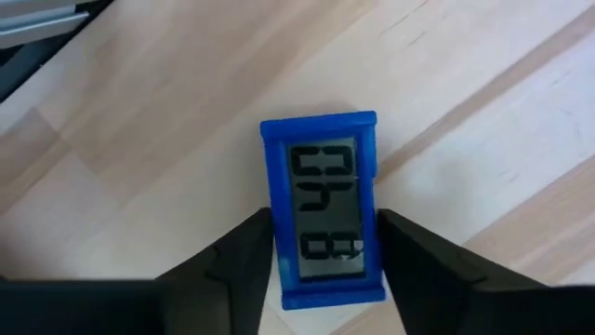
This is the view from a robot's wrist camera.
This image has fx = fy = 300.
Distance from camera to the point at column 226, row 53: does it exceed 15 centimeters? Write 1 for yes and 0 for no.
0
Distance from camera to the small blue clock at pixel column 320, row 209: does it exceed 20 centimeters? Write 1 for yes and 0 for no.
0
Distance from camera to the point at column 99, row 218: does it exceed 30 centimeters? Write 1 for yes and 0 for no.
0
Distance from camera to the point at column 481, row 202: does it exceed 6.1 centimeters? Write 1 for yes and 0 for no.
1
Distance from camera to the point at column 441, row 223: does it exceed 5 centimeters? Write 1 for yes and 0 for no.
1
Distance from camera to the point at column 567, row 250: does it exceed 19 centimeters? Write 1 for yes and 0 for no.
0
